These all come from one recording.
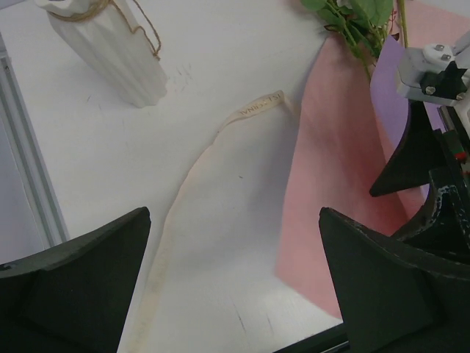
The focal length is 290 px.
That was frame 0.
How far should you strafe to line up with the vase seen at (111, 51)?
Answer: 137 millimetres to the left
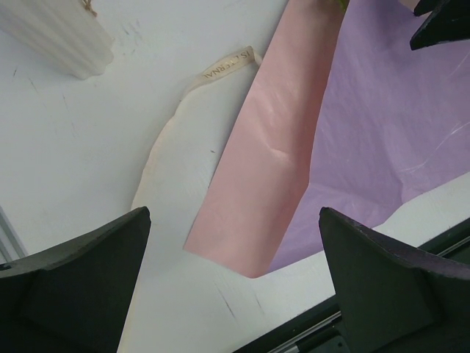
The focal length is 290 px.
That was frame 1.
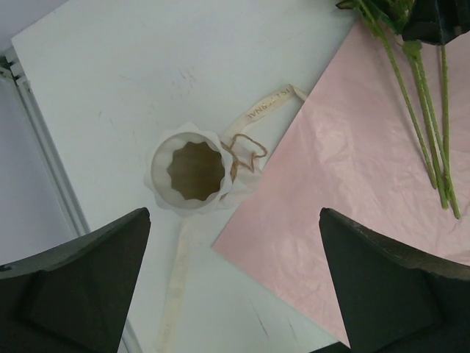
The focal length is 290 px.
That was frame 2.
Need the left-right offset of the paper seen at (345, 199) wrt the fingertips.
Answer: 161 millimetres to the right
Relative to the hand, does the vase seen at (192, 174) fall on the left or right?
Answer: left
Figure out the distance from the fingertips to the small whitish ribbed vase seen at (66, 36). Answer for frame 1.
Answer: 282 millimetres
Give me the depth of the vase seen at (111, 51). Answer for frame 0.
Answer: 314 millimetres
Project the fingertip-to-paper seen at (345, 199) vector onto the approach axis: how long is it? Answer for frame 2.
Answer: 165 millimetres
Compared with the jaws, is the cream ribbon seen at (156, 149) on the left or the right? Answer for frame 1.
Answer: left
